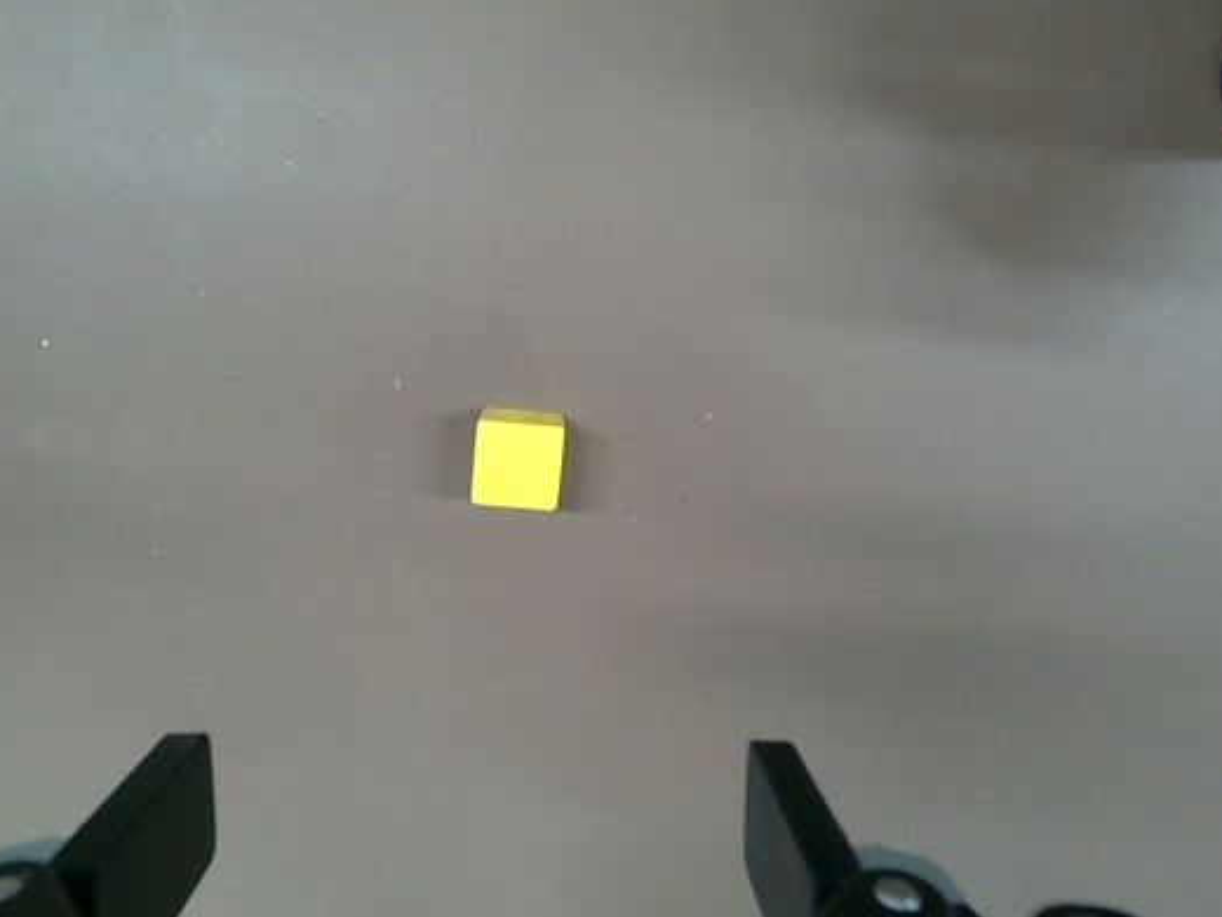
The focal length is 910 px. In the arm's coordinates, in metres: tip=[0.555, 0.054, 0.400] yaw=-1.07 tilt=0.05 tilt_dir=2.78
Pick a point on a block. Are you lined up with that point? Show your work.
Block: at (520, 440)
Where the gripper would land: (548, 443)
Offset right in the image ≈ -0.015 m
Offset up in the image ≈ 0.001 m
Image right, in the arm's axes = (cos(yaw), sin(yaw)) = (cos(-1.07), sin(-1.07)) = (0.480, -0.877)
Image up, in the arm's axes = (-sin(yaw), cos(yaw)) = (0.877, 0.480)
Move = offset right × image right + offset up × image up = -0.015 × (0.480, -0.877) + 0.001 × (0.877, 0.480) = (-0.006, 0.014) m
Target = tip + move = (0.555, 0.054) + (-0.006, 0.014) = (0.549, 0.068) m
Length of the move = √((-0.006)² + 0.014²) = 0.015 m
Lined up (within 0.02 m)? 0.015 < 0.02, so yes
